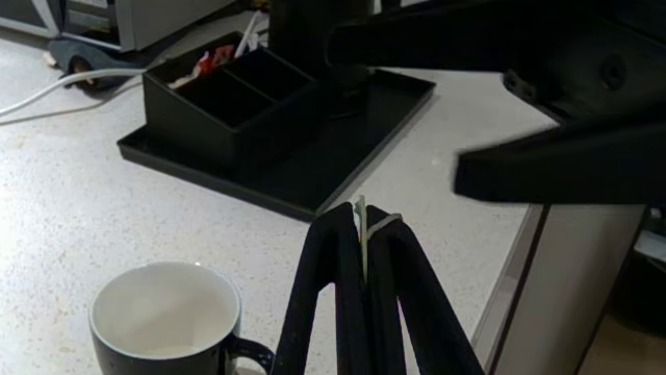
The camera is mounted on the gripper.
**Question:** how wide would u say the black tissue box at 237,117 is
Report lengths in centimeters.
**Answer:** Approximately 17.0 centimeters.

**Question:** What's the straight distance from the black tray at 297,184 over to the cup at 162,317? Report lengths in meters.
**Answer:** They're about 0.309 meters apart.

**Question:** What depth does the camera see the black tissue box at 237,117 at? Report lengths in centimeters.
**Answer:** Around 72.4 centimeters.

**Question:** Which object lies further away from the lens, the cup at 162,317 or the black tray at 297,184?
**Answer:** I'd go with the black tray.

